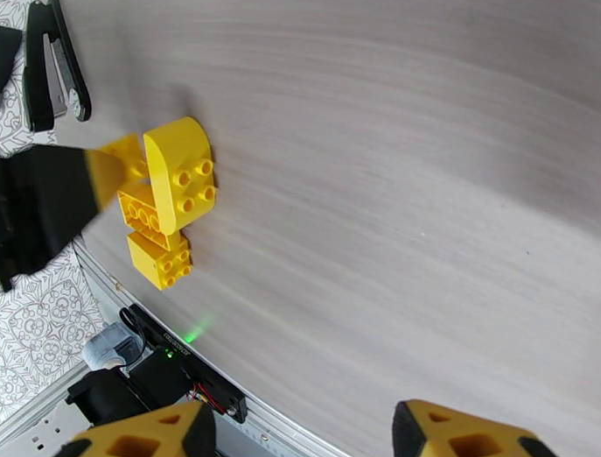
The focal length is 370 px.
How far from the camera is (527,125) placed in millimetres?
98

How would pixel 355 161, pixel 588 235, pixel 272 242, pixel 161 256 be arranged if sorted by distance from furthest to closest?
pixel 161 256 → pixel 272 242 → pixel 355 161 → pixel 588 235

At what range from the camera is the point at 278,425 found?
332mm

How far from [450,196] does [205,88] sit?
0.436ft

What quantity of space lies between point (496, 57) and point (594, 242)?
72mm

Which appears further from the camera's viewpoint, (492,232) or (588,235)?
(492,232)

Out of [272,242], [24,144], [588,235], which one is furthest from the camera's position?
[24,144]

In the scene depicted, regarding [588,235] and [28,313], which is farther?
[28,313]

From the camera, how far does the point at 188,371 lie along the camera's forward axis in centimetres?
37.9

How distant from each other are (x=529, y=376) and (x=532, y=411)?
2.8 cm

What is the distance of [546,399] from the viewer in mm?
133

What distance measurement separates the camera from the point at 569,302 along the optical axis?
0.364ft

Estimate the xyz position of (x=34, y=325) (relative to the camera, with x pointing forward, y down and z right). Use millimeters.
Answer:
(510, 170, -483)

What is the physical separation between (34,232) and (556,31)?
0.766 feet

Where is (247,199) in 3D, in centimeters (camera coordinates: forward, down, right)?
(19.9, -1.6, -2.9)

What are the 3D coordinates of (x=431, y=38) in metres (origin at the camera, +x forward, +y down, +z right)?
(0.104, -0.063, 0.043)

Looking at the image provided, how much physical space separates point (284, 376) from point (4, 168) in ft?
0.784

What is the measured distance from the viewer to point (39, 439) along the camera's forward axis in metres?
0.233

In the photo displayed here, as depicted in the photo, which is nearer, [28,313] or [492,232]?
[492,232]

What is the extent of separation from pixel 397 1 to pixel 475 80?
0.124 ft

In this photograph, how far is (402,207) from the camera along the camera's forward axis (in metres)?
0.143

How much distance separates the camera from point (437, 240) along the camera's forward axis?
0.458ft

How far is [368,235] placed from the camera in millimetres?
160
